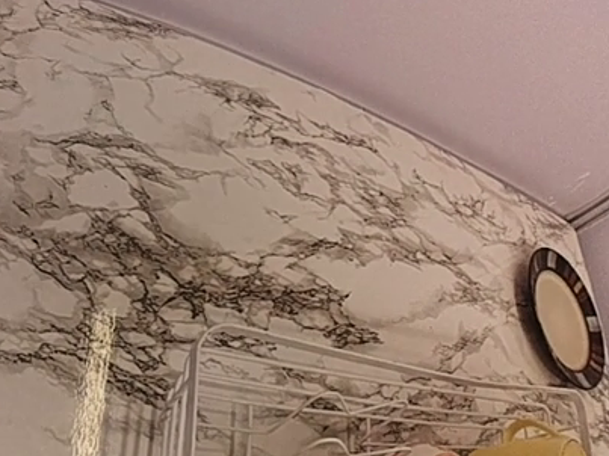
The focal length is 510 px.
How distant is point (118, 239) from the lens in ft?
1.242

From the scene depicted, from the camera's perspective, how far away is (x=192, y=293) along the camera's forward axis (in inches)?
15.48

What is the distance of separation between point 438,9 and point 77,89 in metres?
0.415

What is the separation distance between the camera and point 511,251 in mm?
713

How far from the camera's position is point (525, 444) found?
39.0 cm

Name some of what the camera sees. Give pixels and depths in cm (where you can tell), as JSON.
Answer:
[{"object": "yellow cup", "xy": [531, 452], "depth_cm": 37.8}, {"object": "round black-rimmed disc", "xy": [567, 316], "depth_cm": 72.4}, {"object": "rack", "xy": [189, 393]}]

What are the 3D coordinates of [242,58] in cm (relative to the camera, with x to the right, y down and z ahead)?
(-7.0, -20.1, 57.8)

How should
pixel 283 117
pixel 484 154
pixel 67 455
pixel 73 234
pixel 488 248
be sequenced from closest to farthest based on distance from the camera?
pixel 67 455
pixel 73 234
pixel 283 117
pixel 488 248
pixel 484 154

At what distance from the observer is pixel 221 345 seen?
385mm

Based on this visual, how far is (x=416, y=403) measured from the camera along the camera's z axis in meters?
0.468

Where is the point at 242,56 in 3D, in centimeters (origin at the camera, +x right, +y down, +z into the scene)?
(-7.0, -20.4, 58.0)

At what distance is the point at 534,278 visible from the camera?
679 millimetres

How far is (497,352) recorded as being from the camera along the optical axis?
58.1cm

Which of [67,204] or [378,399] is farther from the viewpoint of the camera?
[378,399]

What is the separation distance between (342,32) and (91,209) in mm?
372

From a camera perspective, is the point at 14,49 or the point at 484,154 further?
the point at 484,154

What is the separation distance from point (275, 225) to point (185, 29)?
10.34 inches

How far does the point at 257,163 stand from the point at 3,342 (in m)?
0.296
